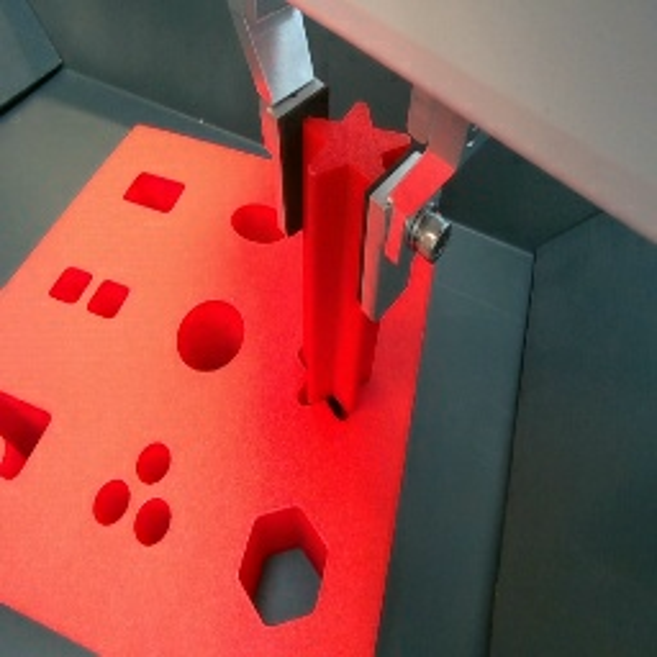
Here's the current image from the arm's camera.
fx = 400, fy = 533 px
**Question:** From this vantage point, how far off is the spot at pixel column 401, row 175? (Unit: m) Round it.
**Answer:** 0.11 m

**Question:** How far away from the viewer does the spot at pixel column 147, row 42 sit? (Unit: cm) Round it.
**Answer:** 37 cm

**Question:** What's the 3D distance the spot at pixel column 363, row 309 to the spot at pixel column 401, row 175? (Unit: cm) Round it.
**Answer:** 4 cm

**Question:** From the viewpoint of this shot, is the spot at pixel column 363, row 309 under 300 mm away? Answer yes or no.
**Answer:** Yes

